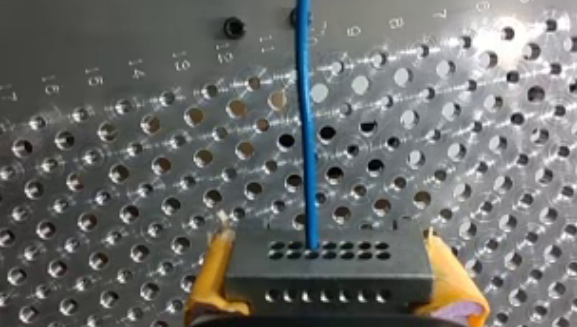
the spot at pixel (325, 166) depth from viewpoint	27 cm
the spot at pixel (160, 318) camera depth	29 cm
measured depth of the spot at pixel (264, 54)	26 cm
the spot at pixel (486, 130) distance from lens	27 cm
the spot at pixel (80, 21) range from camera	26 cm
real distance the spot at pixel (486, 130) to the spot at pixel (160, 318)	18 cm
